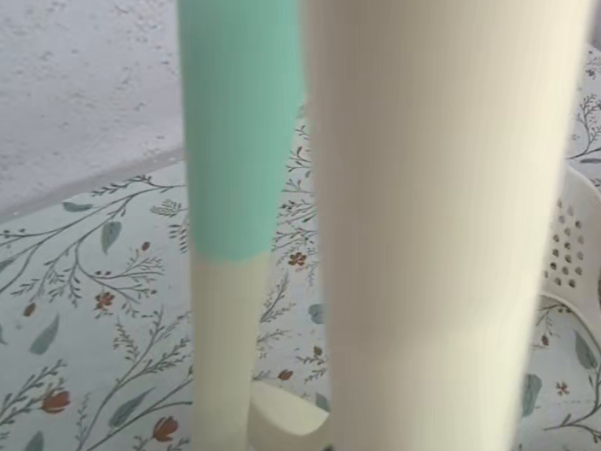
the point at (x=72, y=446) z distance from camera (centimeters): 41.0
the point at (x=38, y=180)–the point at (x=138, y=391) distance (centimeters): 23.1
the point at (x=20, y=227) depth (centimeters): 52.8
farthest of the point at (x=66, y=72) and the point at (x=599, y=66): point at (x=599, y=66)
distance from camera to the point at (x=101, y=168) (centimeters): 58.9
